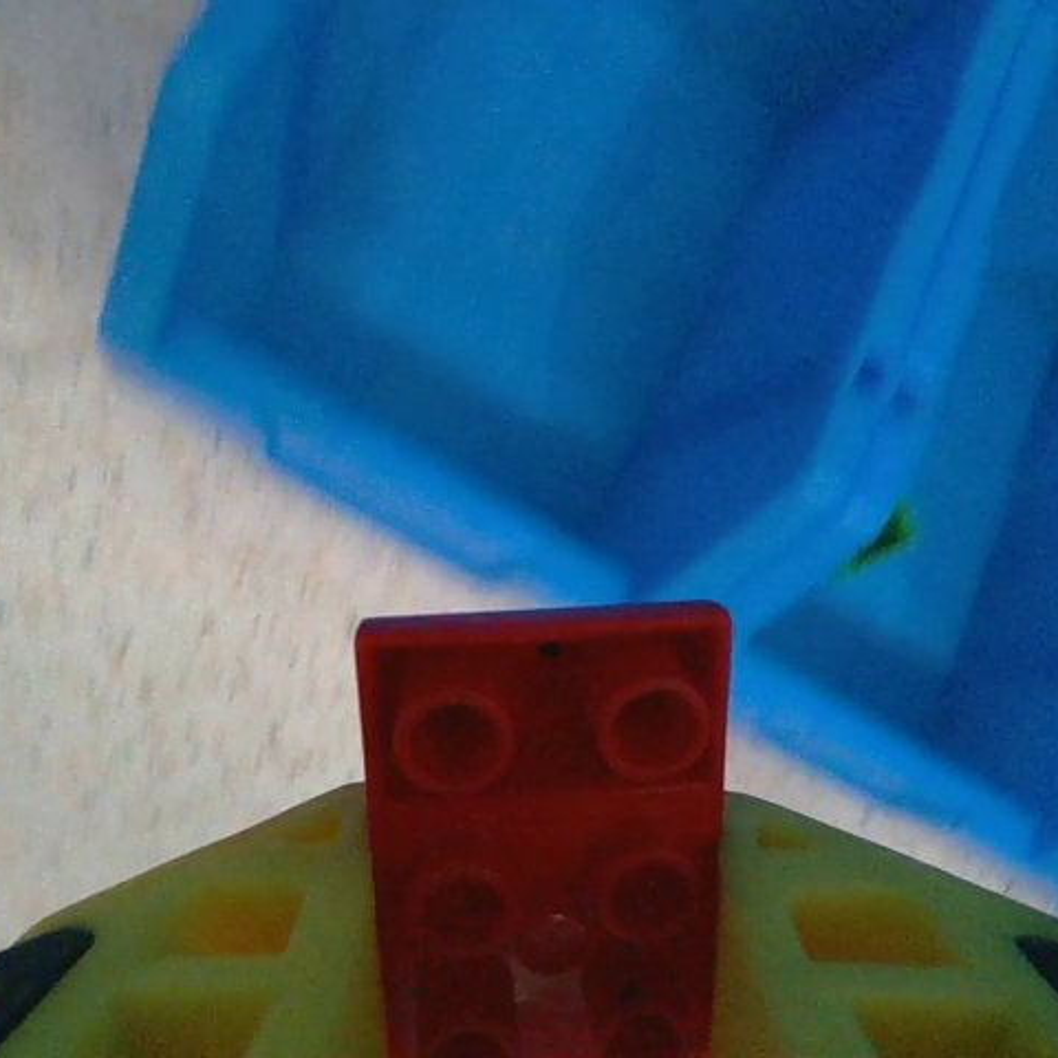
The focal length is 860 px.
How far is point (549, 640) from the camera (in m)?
0.073
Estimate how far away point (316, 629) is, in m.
0.248
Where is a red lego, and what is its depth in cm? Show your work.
Location: (547, 748)
Edges: (371, 830), (719, 830)
Size in the image = 719 - 371 = 348 px
True size ≈ 3.1 cm
Depth = focal length × true size / size in the image = 860 × 3.1 / 348 = 7.7 cm
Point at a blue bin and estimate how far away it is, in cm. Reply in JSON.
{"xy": [563, 281], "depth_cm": 28.5}
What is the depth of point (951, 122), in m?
0.205
